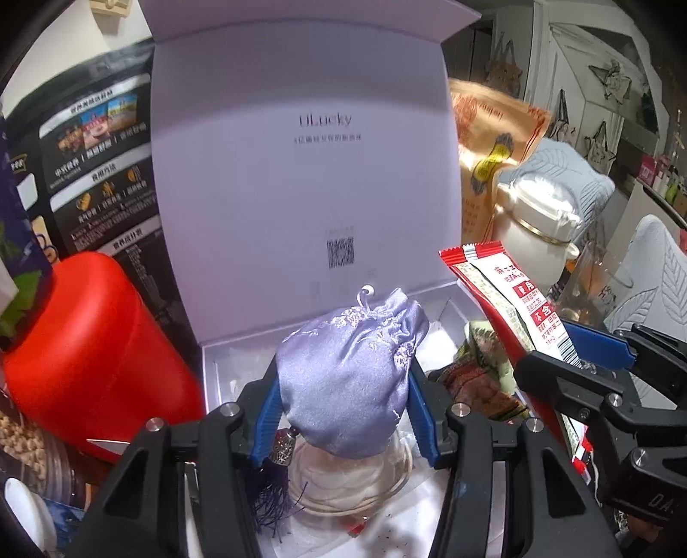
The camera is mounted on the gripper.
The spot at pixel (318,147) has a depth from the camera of 14.6 cm.
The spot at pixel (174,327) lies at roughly 18.0 cm from the camera.
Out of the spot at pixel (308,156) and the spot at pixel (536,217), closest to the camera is the spot at pixel (308,156).
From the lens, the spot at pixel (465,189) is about 20.4 cm away.
